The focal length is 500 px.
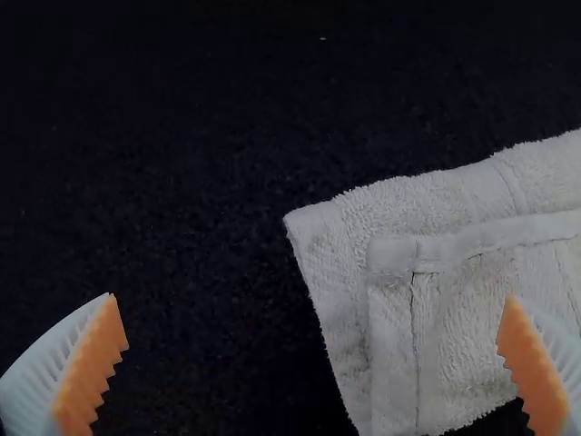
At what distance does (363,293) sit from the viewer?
157 millimetres

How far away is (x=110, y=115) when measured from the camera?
223mm

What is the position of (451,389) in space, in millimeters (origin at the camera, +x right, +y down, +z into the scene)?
(41, 50, 141)

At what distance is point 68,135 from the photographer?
22.0 cm

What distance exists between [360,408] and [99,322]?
88 mm

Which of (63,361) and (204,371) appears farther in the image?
(204,371)

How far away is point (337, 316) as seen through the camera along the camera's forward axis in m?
0.159

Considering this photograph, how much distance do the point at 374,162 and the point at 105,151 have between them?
0.125m

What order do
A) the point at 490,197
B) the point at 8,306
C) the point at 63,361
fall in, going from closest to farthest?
the point at 63,361 < the point at 490,197 < the point at 8,306

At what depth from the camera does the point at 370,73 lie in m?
0.226

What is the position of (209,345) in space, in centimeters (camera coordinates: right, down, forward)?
(-4.1, 4.6, 18.5)

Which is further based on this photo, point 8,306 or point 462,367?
point 8,306

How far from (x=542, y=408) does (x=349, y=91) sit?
0.553ft

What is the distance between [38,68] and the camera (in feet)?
0.784

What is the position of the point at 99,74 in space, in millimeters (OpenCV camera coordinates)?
(-116, -82, 233)

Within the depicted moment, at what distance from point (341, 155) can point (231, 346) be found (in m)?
0.091

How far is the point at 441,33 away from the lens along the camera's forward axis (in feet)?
0.771

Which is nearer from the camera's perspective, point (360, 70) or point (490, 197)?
point (490, 197)

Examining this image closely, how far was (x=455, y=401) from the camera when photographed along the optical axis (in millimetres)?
142

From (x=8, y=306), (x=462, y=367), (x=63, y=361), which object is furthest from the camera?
(x=8, y=306)

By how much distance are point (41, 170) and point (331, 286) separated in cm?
16.0

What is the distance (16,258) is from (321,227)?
0.150 meters

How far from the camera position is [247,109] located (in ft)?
0.723
